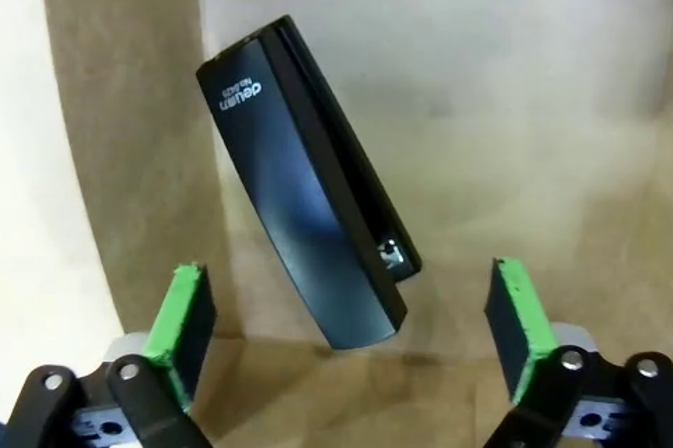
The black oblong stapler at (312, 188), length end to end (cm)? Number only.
11.5

